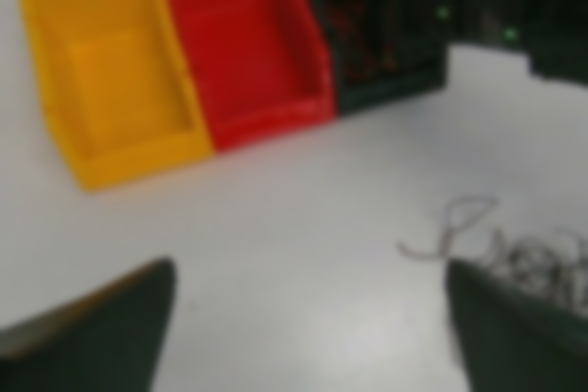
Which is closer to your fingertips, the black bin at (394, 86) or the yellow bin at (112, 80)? The black bin
